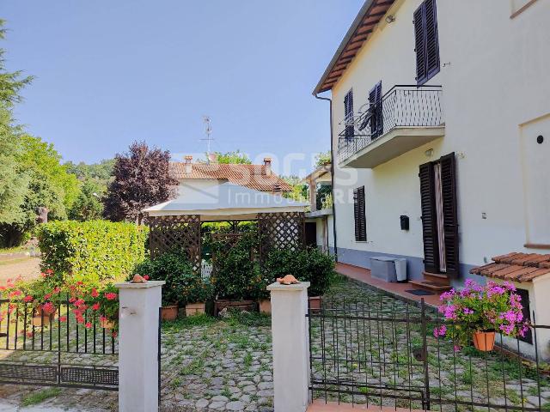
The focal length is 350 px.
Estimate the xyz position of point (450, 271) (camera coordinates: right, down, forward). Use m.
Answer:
(3.68, 1.38, 7.29)

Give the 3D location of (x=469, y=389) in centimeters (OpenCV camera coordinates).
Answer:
(199, 188, 356)

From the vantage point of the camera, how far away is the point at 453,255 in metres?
7.21

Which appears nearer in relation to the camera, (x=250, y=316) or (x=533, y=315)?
(x=533, y=315)

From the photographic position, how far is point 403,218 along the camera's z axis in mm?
9430

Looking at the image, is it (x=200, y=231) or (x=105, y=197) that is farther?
(x=105, y=197)

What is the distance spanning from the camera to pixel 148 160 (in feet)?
74.7

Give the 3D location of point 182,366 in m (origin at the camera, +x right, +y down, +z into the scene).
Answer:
(-1.17, 2.03, 4.41)

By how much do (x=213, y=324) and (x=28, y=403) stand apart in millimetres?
3161

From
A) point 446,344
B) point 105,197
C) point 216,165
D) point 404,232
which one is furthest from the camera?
point 216,165

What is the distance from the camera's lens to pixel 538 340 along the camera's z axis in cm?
395

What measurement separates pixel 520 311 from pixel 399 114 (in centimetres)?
627

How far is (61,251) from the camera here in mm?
9648

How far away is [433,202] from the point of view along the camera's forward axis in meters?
7.99

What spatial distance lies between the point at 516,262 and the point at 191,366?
459 centimetres

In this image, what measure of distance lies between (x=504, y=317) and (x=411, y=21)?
8.05m

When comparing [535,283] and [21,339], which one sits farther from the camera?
[21,339]

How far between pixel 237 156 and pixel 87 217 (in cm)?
2045

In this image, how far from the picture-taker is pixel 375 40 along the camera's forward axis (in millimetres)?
10742

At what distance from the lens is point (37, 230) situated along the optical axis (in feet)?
32.4

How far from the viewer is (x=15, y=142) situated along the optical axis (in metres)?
21.0

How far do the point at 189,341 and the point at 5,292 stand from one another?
303cm

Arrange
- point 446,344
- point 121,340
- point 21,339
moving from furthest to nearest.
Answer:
point 21,339, point 446,344, point 121,340
